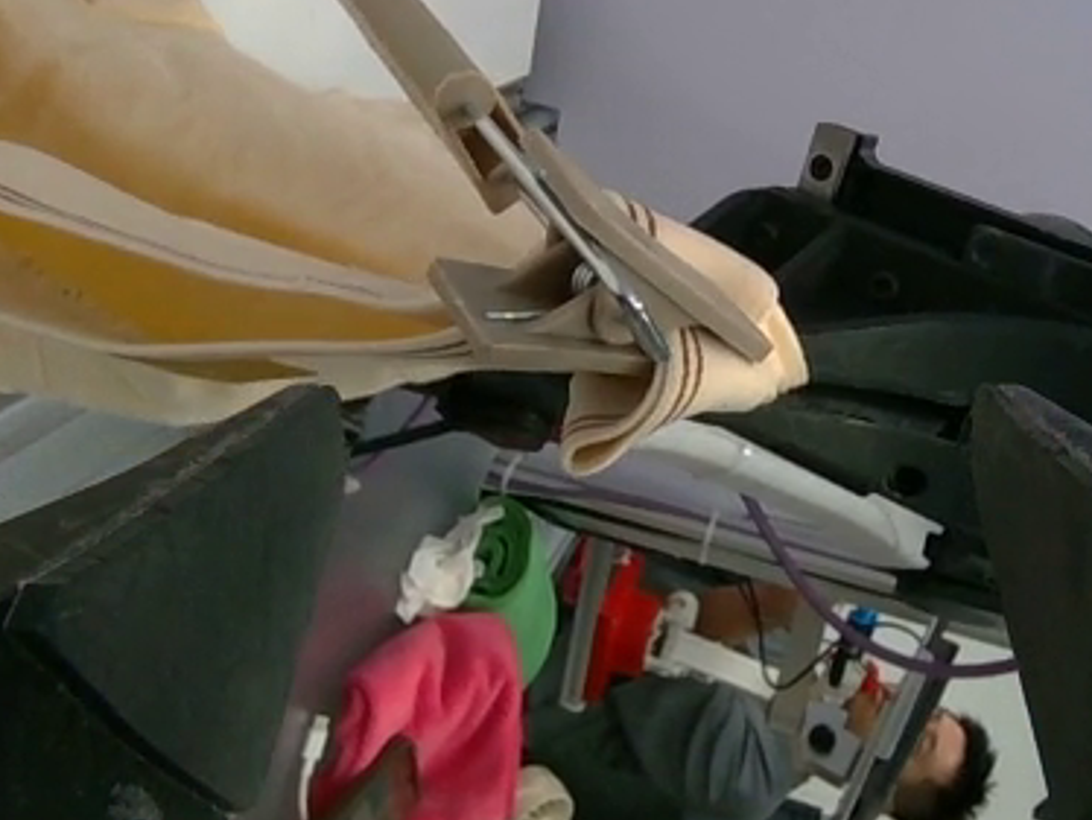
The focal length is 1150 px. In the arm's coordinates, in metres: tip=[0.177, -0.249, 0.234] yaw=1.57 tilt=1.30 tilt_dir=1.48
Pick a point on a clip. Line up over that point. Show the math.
Clip: at (512, 161)
Where the gripper would land: left of the image
Gap right in the image ~ 0.026 m
Gap up in the image ~ 0.011 m
Image right, in the arm's axes = (cos(yaw), sin(yaw)) = (cos(1.57), sin(1.57)) = (0.001, 1.000)
Image up, in the arm's axes = (-sin(yaw), cos(yaw)) = (-1.000, 0.001)
Move = gap right * image right + gap up * image up = 0.026 * (0.001, 1.000) + 0.011 * (-1.000, 0.001) = (-0.011, 0.026) m
New position = tip + move = (0.177, -0.249) + (-0.011, 0.026) = (0.166, -0.223) m
Length of the move = sqrt((-0.011)**2 + 0.026**2) = 0.028 m
Lined up before the move (within 0.02 m)? 0.028 >= 0.02, so no
